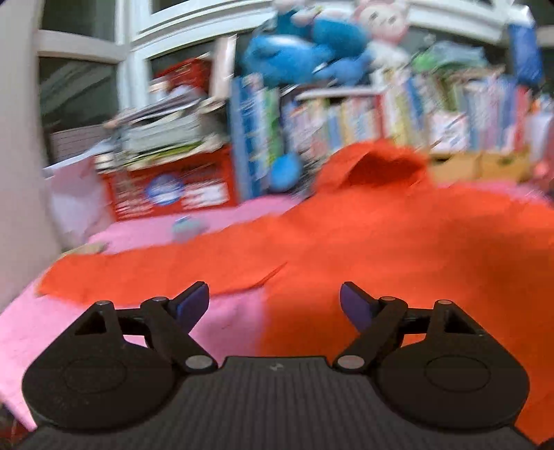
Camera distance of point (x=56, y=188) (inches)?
16 in.
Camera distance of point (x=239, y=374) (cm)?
6 cm.
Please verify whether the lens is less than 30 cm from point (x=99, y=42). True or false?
False.
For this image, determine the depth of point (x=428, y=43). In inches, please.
20 in.
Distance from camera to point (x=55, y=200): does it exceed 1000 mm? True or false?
False.
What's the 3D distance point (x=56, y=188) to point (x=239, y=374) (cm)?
60 cm.
